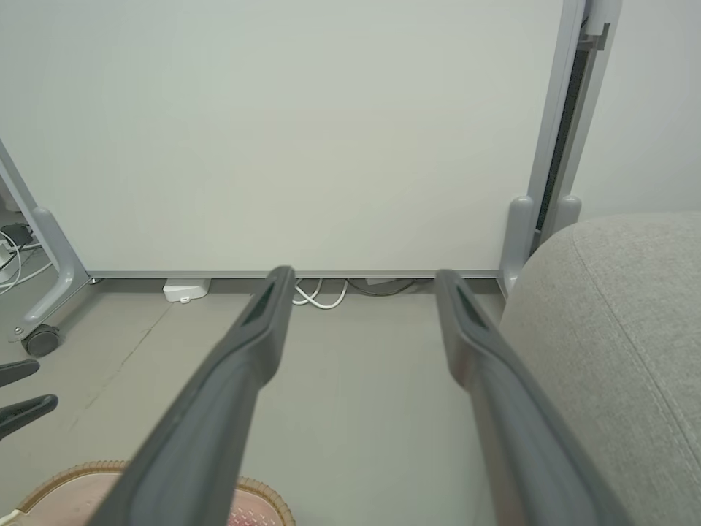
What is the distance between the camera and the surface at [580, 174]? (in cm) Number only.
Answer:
57.5
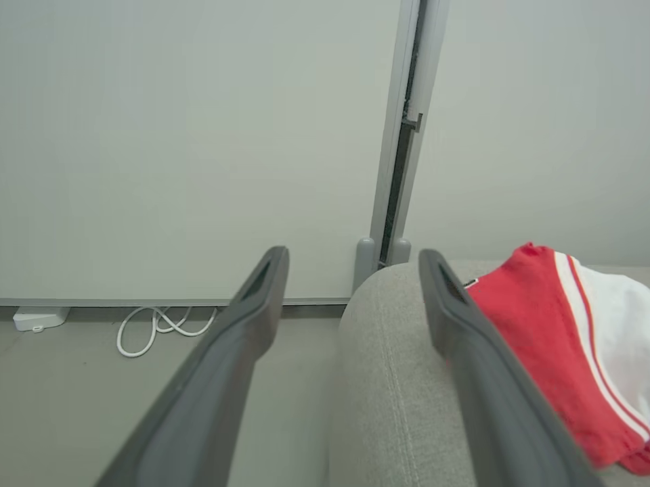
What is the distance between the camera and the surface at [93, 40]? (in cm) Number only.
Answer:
50.5
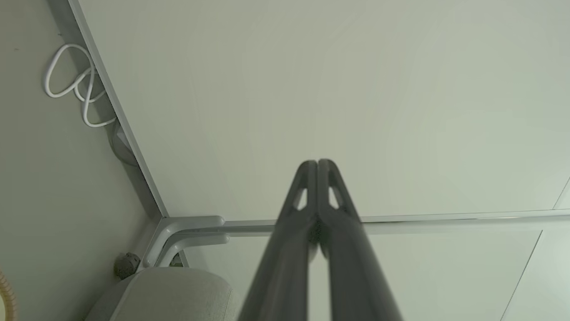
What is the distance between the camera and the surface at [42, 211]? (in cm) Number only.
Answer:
64.4
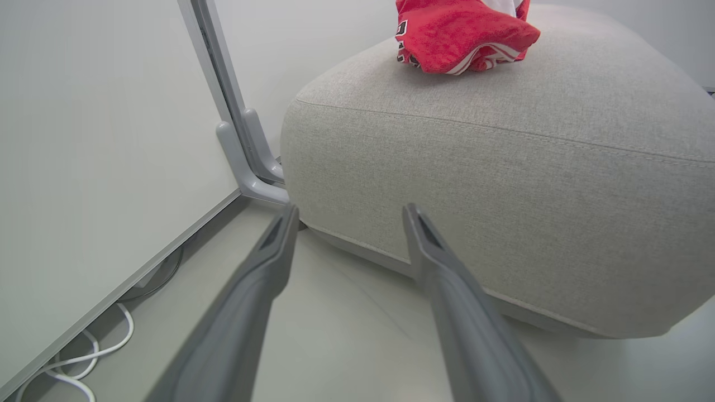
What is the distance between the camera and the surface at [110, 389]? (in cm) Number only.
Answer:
40.4
